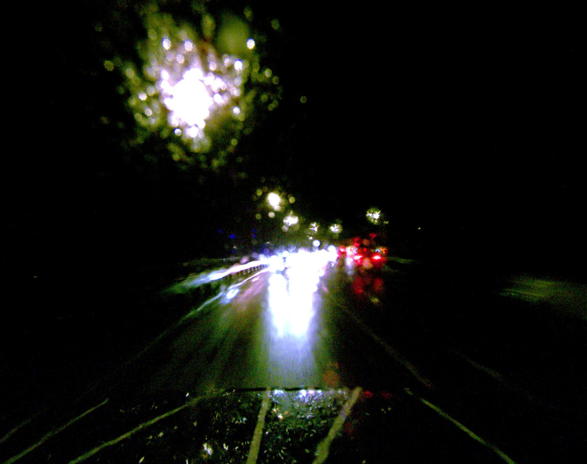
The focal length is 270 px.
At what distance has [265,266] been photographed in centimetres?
2510

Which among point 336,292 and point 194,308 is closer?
point 194,308

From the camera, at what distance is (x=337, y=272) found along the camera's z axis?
1872 cm

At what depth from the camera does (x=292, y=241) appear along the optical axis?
1910 centimetres

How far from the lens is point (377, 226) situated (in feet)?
233

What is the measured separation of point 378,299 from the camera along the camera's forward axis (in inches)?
337

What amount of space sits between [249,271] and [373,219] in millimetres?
46995

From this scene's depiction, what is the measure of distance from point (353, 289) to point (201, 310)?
240 inches

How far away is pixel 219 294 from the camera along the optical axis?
9.53 m

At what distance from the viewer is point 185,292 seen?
23.6ft

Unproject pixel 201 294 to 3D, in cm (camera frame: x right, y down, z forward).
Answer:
(-330, 225, 928)

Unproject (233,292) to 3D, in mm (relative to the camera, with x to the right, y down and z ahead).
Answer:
(-2466, 2447, 10641)

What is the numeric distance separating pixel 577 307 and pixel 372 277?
12485 millimetres

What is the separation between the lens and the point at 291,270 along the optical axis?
61.9 ft

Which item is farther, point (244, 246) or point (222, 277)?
point (244, 246)

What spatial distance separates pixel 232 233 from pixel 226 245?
208 centimetres

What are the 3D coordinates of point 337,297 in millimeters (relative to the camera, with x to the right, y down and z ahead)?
(1464, 2184, 8943)

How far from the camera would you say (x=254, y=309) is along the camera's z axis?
7.38 meters

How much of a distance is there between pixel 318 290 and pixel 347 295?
1437mm

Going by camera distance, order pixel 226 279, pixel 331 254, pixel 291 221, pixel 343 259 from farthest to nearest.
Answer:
pixel 331 254 > pixel 291 221 > pixel 343 259 > pixel 226 279

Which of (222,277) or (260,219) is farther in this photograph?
(260,219)

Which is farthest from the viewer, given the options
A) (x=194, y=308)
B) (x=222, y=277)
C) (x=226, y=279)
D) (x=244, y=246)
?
(x=244, y=246)

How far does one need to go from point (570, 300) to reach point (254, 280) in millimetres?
12439
